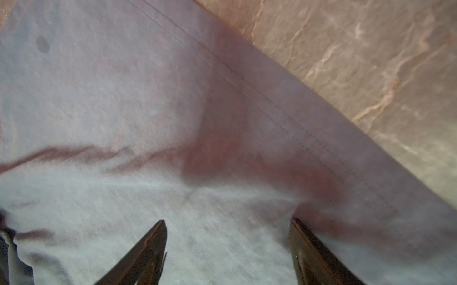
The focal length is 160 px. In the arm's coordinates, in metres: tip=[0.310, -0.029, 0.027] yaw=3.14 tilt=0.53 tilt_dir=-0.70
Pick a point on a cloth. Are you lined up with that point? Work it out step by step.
Cloth: at (156, 123)
Going straight down, the gripper lands at: (233, 214)
Error right in the image ≈ -0.061 m
Error up in the image ≈ 0.058 m
Image right, in the arm's axes = (cos(yaw), sin(yaw)) = (cos(3.14), sin(3.14)) = (-1.000, 0.002)
Image up, in the arm's axes = (-sin(yaw), cos(yaw)) = (-0.002, -1.000)
Move = error right × image right + error up × image up = -0.061 × (-1.000, 0.002) + 0.058 × (-0.002, -1.000) = (0.061, -0.058) m
Target = tip + move = (0.310, -0.029) + (0.061, -0.058) = (0.371, -0.087) m
Distance to move = √(0.061² + (-0.058)²) = 0.084 m
Lined up (within 0.02 m)? 0.084 ≥ 0.02, so no
